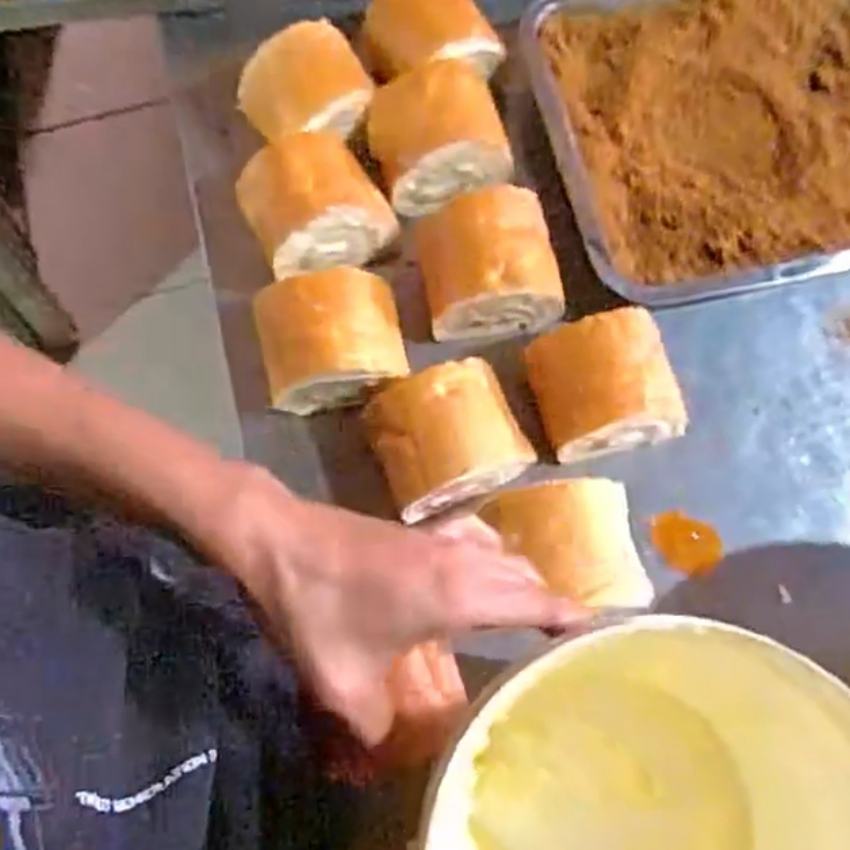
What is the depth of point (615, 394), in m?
0.512
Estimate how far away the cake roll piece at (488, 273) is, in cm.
56.8
